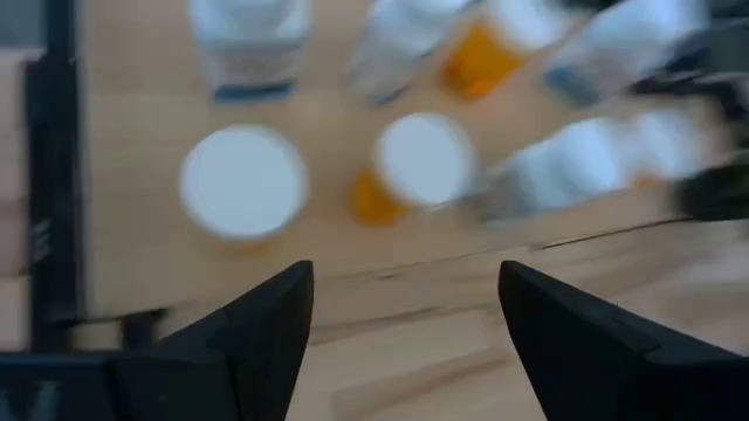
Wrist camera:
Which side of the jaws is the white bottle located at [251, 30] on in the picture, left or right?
Left.
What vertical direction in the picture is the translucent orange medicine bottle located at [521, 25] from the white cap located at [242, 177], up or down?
Up.
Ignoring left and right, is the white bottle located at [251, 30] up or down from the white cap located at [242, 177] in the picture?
Up.
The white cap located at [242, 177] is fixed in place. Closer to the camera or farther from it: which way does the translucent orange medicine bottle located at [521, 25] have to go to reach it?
Closer.
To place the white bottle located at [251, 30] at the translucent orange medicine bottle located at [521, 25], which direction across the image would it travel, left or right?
Right.
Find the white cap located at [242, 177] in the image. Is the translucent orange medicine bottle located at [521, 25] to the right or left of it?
Right.
